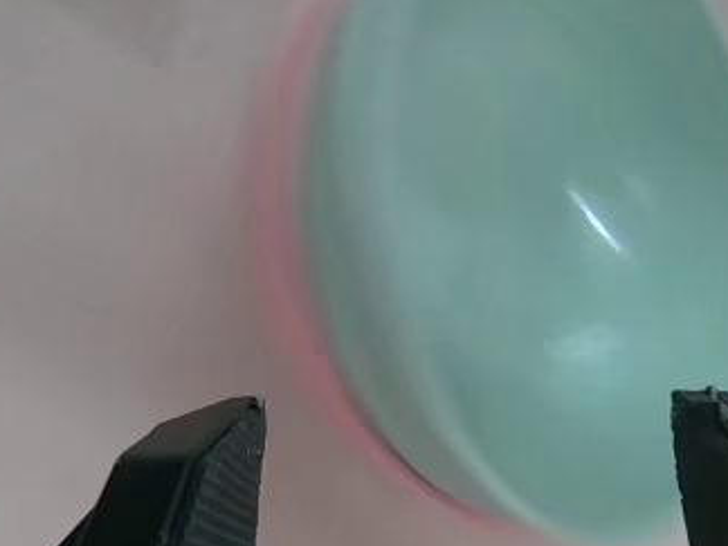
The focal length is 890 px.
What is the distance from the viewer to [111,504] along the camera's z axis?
0.242ft

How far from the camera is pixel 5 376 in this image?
18.4 cm

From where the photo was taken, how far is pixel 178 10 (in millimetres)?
214

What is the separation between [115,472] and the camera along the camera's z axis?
0.079 meters

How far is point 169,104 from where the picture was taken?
209mm

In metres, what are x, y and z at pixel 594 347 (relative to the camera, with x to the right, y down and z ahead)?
(0.059, 0.019, 0.226)

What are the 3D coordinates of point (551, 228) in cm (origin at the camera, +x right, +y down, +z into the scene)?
(4.8, -1.1, 22.7)

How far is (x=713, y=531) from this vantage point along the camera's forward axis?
86mm

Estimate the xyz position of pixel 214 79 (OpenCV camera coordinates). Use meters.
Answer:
(-0.035, -0.046, 0.214)

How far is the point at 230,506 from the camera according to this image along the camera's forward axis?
8.5 centimetres

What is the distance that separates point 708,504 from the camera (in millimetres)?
87

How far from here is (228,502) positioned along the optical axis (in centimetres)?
8.4
